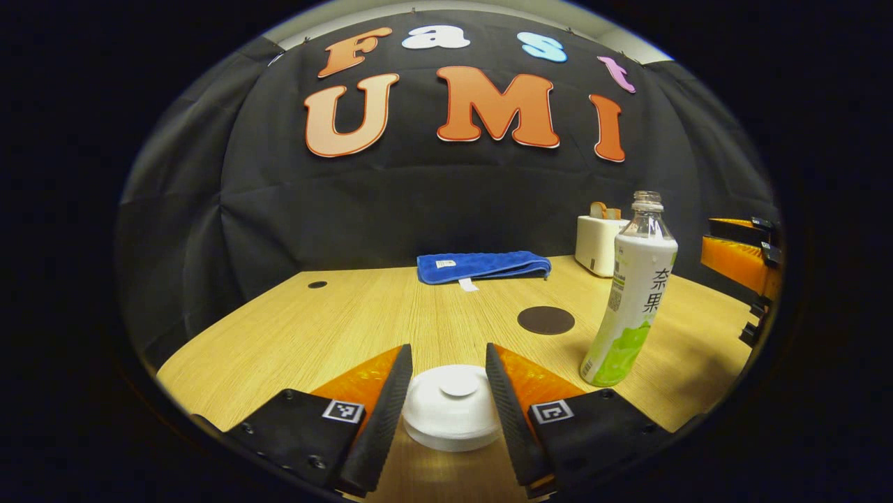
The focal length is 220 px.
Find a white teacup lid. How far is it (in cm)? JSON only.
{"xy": [451, 407], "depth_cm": 10.9}
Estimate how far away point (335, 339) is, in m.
0.296
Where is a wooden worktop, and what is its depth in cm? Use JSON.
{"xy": [335, 321], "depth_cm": 35.5}
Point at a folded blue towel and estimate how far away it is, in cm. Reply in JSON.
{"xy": [483, 266], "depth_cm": 57.1}
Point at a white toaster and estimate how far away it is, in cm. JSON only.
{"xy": [596, 244], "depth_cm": 46.9}
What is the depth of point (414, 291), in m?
0.508
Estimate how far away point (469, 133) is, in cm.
53.4
